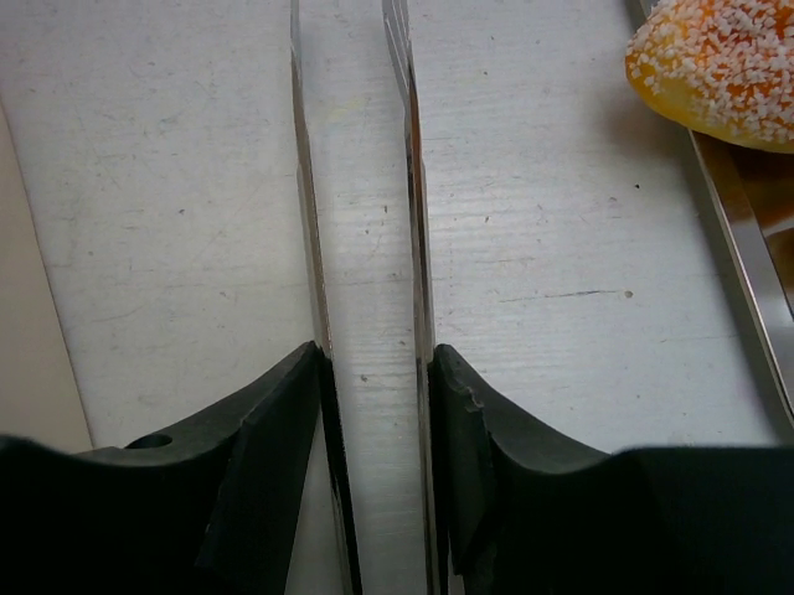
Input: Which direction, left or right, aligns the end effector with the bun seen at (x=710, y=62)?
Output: Right, no doubt.
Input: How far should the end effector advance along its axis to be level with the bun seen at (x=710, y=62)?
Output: 5.7 centimetres.
